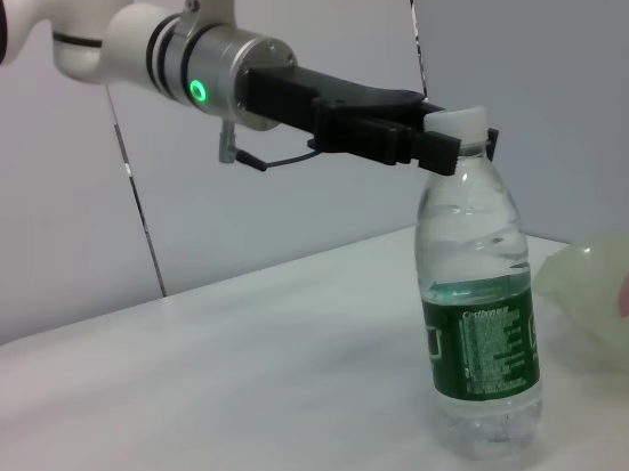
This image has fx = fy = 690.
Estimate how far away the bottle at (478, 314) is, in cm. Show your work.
Actual span ≈ 19.6 cm
Opposite edges: (457, 112), (493, 456)
Span in the image = √((493 - 457)² + (456 - 112)²) = 346 px
Distance from the camera = focal length × actual span / span in the image = 690 × 19.6 / 346 = 39.1 cm
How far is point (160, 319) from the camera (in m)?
0.768
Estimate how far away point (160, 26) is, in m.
0.448
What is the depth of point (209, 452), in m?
0.462
